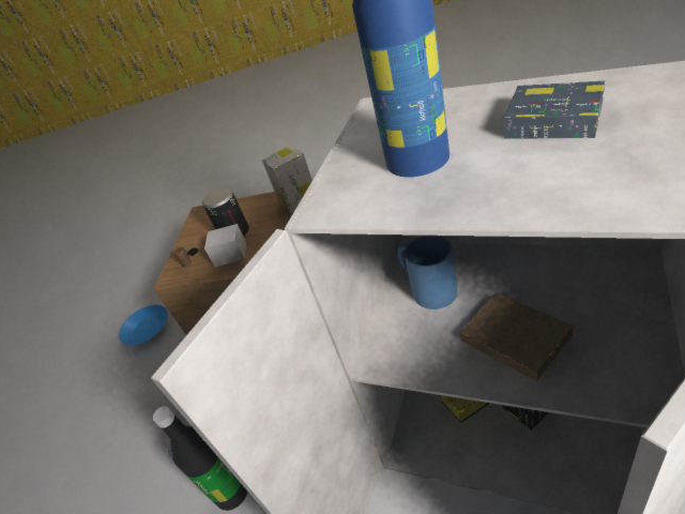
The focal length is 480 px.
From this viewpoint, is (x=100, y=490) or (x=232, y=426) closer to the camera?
(x=232, y=426)

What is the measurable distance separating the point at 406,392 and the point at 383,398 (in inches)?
5.95

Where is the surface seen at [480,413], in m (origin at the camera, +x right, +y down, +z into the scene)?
(0.271, 0.311, 0.966)

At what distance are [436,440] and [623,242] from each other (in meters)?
0.49

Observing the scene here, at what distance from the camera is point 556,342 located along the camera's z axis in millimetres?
676

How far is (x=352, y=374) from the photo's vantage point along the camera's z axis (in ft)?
2.43

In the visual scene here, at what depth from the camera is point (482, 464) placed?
2.934 ft

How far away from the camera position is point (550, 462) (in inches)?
34.30

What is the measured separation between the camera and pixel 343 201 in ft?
1.83

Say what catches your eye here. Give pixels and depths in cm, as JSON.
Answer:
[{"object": "box", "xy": [517, 335], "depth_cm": 69.8}, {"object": "plate", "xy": [143, 324], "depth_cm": 141.3}]

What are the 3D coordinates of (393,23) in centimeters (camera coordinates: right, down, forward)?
(4.7, -21.7, 44.8)

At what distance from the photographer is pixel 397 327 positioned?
78.9cm

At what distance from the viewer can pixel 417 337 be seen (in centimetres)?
76.4

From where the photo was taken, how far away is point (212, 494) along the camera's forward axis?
0.89 metres

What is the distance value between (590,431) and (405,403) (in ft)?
1.12

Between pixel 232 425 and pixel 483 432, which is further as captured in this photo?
pixel 483 432

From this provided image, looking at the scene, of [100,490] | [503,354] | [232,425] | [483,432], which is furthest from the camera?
[100,490]

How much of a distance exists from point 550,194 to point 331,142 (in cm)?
158.0
